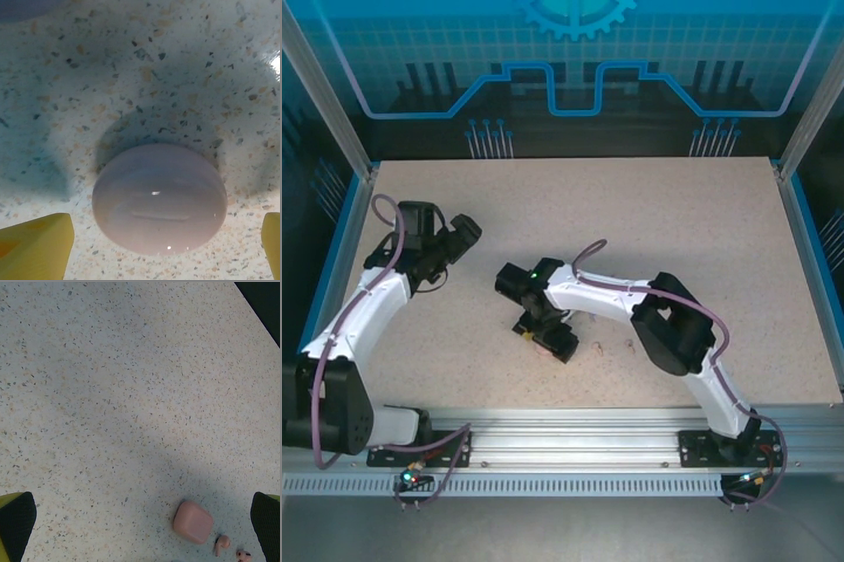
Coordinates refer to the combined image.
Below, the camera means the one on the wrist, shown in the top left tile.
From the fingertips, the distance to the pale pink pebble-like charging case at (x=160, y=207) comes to 0.6 in.
